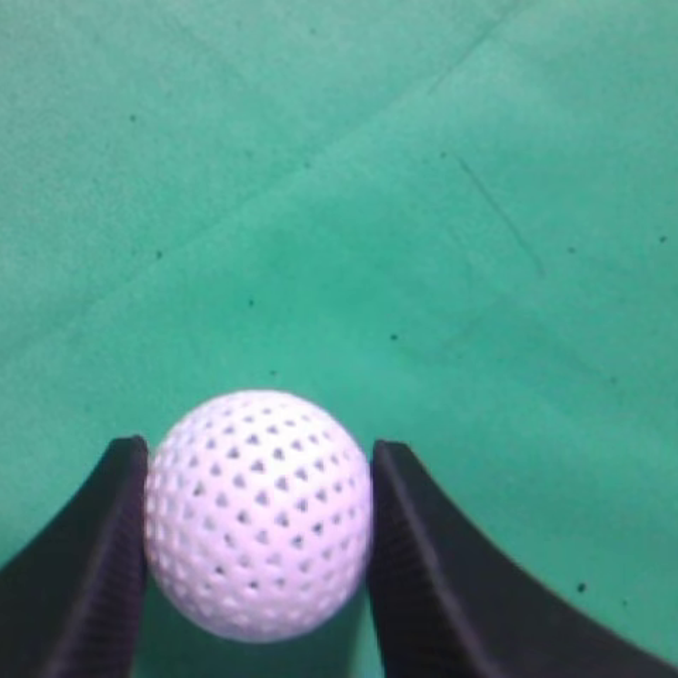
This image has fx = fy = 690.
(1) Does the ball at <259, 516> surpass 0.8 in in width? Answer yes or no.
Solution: Yes.
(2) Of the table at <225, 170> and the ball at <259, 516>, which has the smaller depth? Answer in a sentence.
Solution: Between the table at <225, 170> and the ball at <259, 516>, the one closer to the camera is the ball.
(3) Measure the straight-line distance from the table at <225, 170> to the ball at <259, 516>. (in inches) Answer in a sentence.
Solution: The actual distance between the table at <225, 170> and the ball at <259, 516> is close to 3 in.
